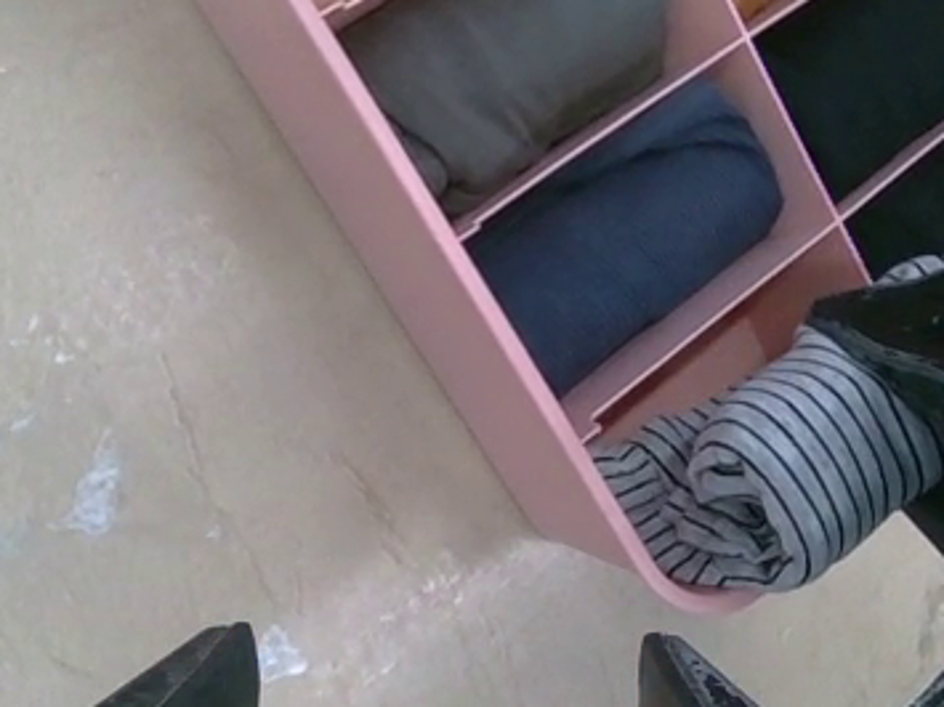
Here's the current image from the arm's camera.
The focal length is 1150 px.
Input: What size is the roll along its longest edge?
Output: 3.0 in.
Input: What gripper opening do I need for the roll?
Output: That'd be about 1.9 in.
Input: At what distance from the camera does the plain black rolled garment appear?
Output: Somewhere near 13.6 in.
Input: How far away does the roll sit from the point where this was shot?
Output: About 10.4 in from the camera.
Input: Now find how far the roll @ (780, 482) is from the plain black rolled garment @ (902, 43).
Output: Straight line: 6.5 in.
